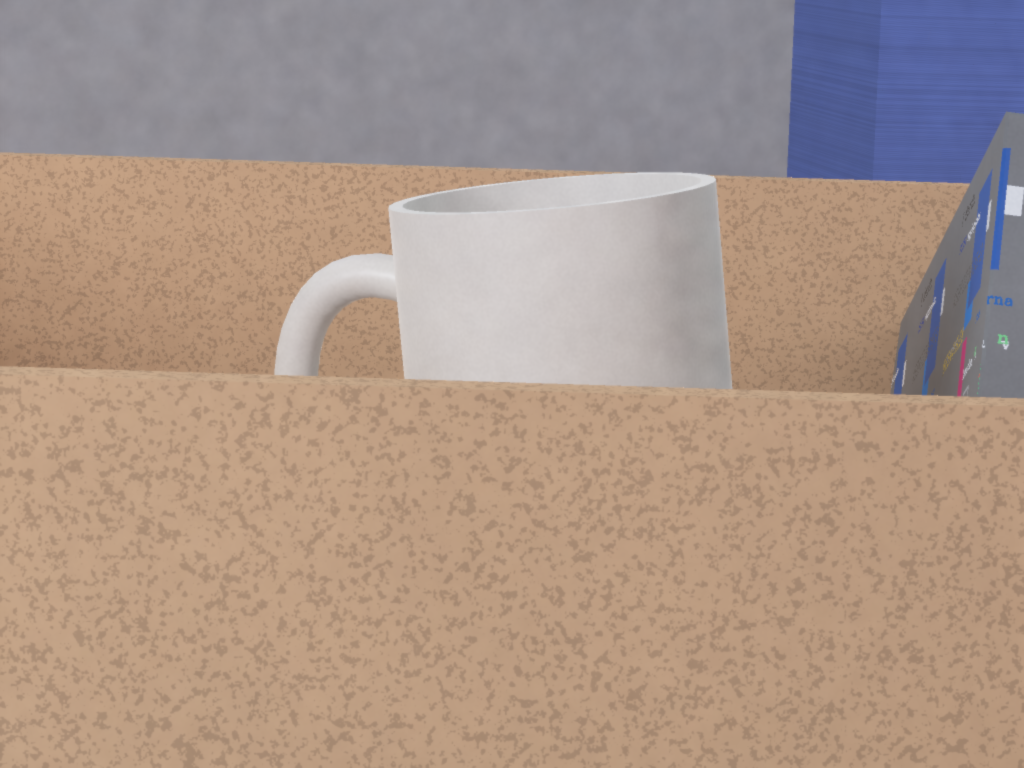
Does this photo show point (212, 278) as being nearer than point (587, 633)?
No

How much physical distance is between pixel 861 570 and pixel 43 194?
0.433 metres

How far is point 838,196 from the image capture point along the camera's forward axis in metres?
0.886

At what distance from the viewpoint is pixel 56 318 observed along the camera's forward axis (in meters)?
0.890

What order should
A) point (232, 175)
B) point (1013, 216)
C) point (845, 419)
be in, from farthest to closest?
point (232, 175) > point (1013, 216) > point (845, 419)

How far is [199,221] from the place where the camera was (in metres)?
0.886

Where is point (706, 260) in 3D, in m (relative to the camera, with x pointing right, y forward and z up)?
(0.041, 0.674, 0.026)

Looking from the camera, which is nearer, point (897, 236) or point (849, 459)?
point (849, 459)

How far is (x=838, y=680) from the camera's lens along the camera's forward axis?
1.656 feet

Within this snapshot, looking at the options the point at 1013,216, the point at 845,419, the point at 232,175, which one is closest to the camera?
the point at 845,419

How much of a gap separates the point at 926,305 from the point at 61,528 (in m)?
0.378

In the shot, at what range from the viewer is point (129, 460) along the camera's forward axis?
0.499 metres

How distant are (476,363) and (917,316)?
0.718ft

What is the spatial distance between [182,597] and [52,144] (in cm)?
341.4

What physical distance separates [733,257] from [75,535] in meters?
0.413

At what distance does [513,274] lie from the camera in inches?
25.87

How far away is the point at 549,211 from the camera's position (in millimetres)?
654

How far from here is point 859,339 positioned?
892mm

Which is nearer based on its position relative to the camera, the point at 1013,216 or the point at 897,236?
the point at 1013,216

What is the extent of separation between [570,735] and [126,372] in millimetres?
90

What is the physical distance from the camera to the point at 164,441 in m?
0.498

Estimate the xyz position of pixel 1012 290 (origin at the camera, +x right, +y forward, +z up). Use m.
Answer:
(0.111, 0.709, 0.021)

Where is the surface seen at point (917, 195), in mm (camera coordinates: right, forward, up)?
(112, 886, 52)
